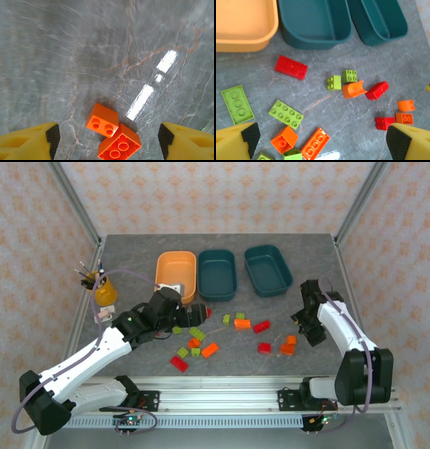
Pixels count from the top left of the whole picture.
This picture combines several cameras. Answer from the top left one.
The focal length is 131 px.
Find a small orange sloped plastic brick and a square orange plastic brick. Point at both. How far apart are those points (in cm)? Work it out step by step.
Small orange sloped plastic brick: at (101, 120), depth ≈ 14.1 cm
Square orange plastic brick: at (119, 146), depth ≈ 16.0 cm
Gap in the image plane ≈ 4.4 cm
Depth gap = 16.0 - 14.1 = 1.9 cm
Straight-line distance = √(gap in the image plane² + depth gap²) = √(4.4² + 1.9²) = 4.8 cm
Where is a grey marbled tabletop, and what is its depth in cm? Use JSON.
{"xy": [66, 50], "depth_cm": 14.6}
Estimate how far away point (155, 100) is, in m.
0.162
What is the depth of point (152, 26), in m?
0.137
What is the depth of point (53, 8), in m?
0.134
